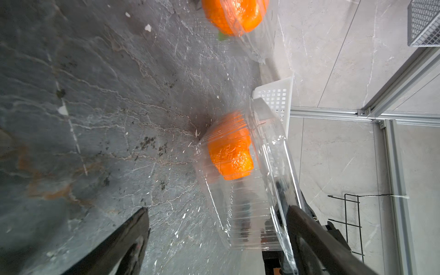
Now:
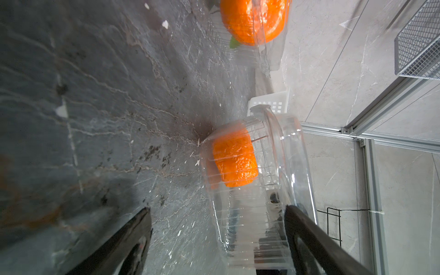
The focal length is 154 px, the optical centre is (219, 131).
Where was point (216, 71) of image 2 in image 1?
[209, 64]
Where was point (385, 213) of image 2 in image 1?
[411, 197]
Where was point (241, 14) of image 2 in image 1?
[219, 7]
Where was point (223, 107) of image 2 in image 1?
[221, 99]
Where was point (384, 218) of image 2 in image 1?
[409, 203]
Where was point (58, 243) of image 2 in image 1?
[72, 213]
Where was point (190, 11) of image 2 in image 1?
[173, 11]
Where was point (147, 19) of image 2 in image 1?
[129, 26]
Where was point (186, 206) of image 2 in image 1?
[188, 192]
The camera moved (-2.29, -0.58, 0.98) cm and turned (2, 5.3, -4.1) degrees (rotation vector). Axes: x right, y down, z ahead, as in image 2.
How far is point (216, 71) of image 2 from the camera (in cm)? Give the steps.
Same point in image 1: (209, 64)
Lens distortion: small
With the camera's turn undone = (209, 64) rotated by (-2, -5.3, 4.1) degrees = (199, 69)
Disparity in x = 199 - 216 = -17 px
Pixels from centre = 199 - 219 = -20 px
Depth = (focal length * move right - pixels from centre * move ahead) / disparity = (154 * (-2.29) - (-20) * 0.98) / (-17) = (-352.66 - (-19.6)) / (-17) = -333.06 / (-17) = 19.6 cm
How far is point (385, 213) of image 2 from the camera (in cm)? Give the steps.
Same point in image 1: (411, 197)
Lens distortion: small, but non-square pixels can throw off triangulation
Depth ≈ 54.1 cm
